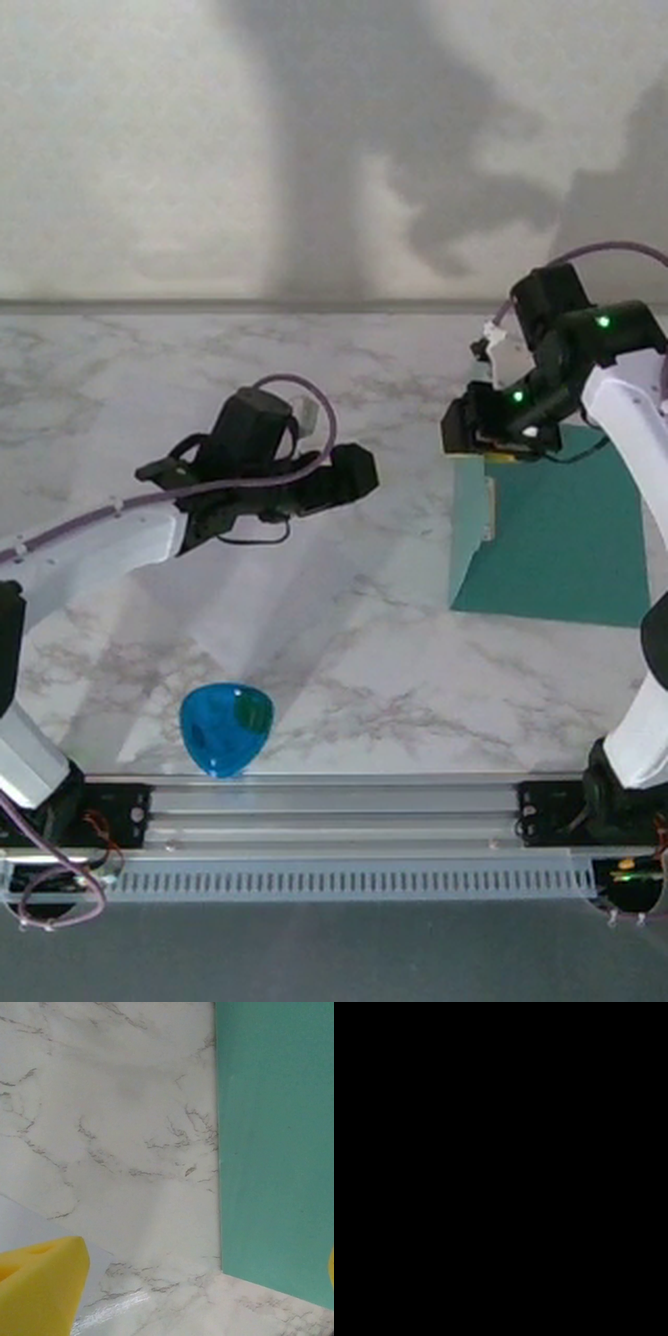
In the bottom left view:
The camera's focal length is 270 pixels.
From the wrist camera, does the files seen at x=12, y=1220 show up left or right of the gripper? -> left
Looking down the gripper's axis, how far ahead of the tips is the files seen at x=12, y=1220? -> 0.062 metres
